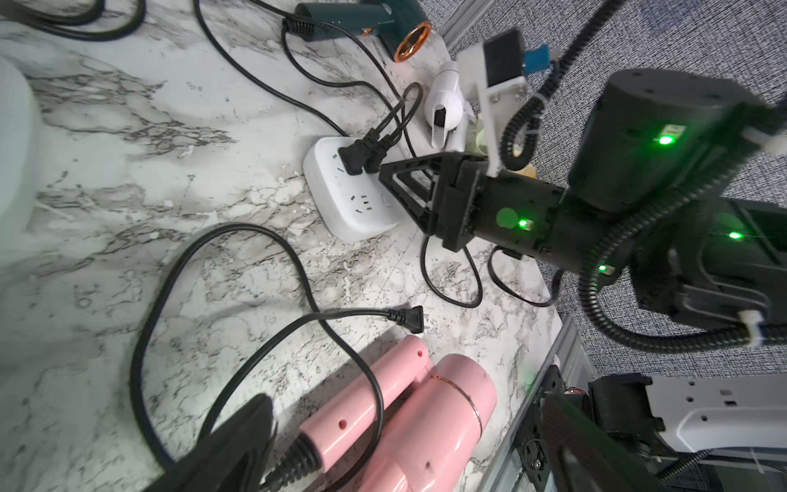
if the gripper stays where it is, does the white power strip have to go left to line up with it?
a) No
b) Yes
a) No
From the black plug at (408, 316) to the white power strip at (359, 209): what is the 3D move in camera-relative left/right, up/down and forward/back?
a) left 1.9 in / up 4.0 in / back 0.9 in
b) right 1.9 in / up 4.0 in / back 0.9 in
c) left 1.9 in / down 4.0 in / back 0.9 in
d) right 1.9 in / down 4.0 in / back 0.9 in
a) left 1.9 in / up 4.0 in / back 0.9 in
